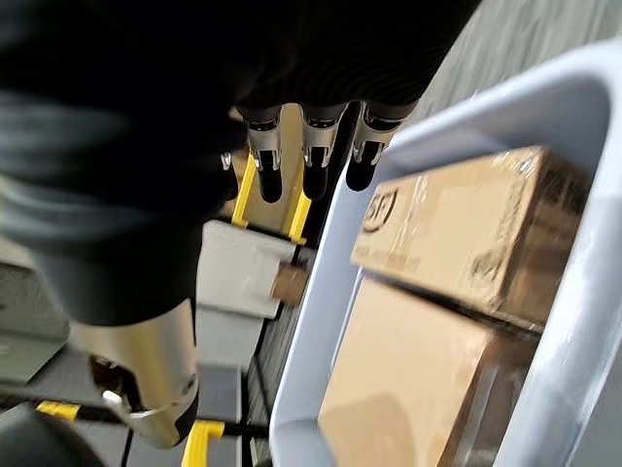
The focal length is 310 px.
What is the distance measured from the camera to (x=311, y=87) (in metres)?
0.080

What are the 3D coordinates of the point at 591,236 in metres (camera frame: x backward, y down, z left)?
(-0.150, -0.006, -0.146)

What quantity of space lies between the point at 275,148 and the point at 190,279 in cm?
10.5

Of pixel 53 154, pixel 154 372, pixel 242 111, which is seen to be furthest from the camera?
pixel 242 111

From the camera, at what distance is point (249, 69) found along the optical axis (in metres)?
0.055

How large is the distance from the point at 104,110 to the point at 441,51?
0.077 metres

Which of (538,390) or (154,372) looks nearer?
(154,372)

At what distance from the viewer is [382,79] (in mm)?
81

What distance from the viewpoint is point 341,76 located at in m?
0.077

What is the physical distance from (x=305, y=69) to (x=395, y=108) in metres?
0.043

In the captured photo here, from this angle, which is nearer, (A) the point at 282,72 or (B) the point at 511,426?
(A) the point at 282,72

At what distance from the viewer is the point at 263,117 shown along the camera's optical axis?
12.6 centimetres

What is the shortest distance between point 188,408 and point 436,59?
0.367 feet

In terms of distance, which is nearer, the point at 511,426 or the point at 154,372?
the point at 154,372

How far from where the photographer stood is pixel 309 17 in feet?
0.193

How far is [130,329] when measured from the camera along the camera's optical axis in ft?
0.204

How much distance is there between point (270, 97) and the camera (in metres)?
0.086

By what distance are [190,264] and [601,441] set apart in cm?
22.3

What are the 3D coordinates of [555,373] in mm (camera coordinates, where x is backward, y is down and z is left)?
(-155, 63, -132)

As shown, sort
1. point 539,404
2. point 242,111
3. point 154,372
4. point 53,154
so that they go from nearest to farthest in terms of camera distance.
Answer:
point 53,154 → point 154,372 → point 242,111 → point 539,404

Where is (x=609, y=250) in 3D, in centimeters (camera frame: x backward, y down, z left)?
(-14.3, 0.1, -14.8)

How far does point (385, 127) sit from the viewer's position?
0.415 ft
